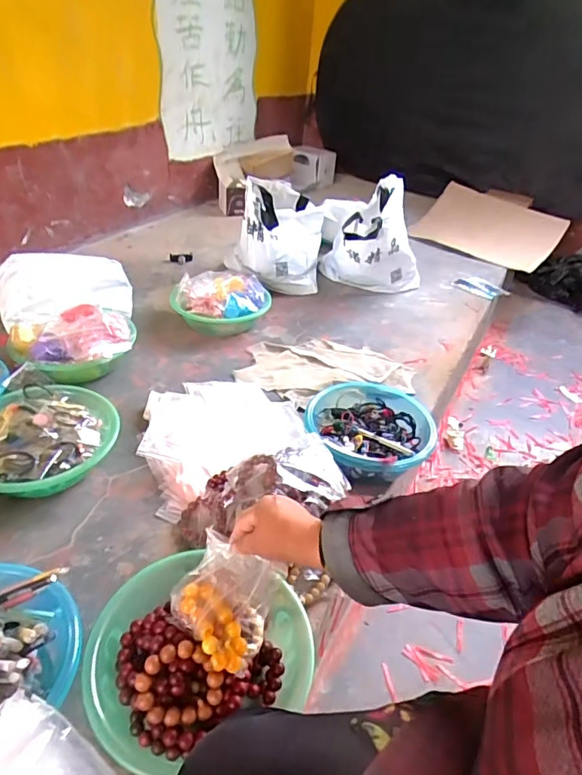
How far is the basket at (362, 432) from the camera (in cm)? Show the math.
Edges: (305, 426), (436, 426)
Real size ≈ 23.7 cm
Apparent size = 436 − 305 = 131 px
Focal length ≈ 500 px
Depth = focal length × real size / apparent size = 500 × 23.7 / 131 = 90.5 cm
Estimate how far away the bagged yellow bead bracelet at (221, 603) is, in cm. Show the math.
Edges: (270, 561), (215, 669)
Real size ≈ 13.4 cm
Apparent size = √((270 − 215)² + (669 − 561)²) = 121 px
Depth = focal length × real size / apparent size = 500 × 13.4 / 121 = 55.4 cm
